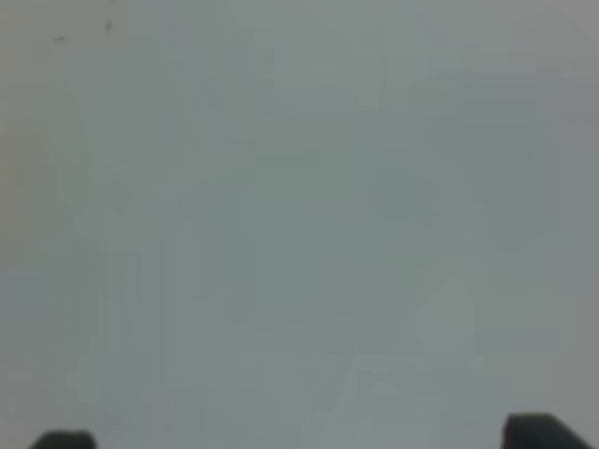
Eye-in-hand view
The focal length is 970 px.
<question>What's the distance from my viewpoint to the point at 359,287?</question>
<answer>around 42.1 centimeters</answer>
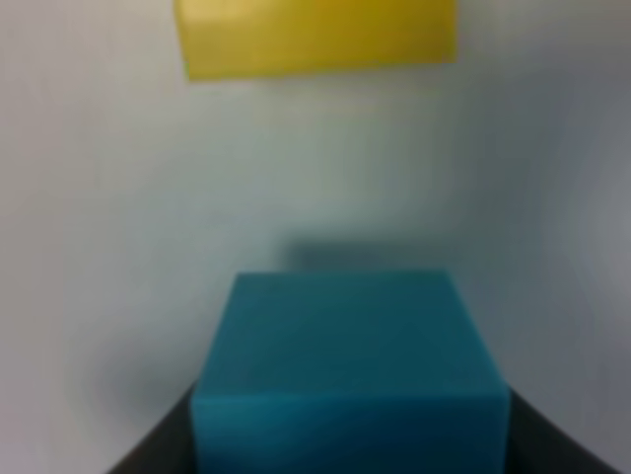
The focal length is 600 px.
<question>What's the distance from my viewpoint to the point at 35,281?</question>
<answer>around 13.4 centimeters</answer>
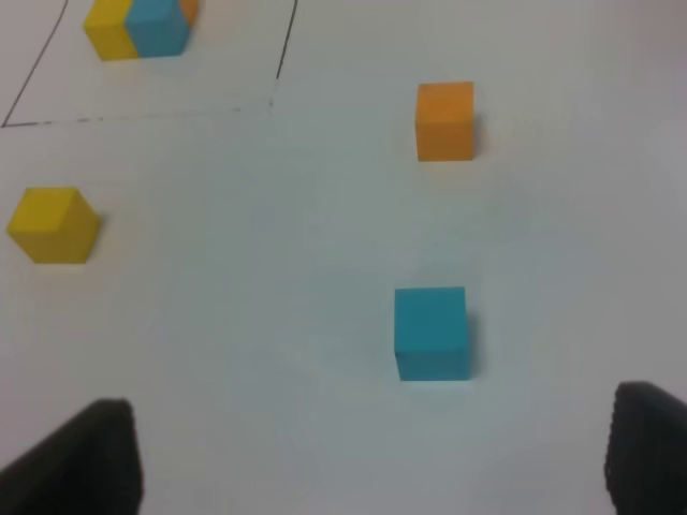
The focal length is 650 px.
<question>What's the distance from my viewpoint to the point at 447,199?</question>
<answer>around 46.6 centimeters</answer>
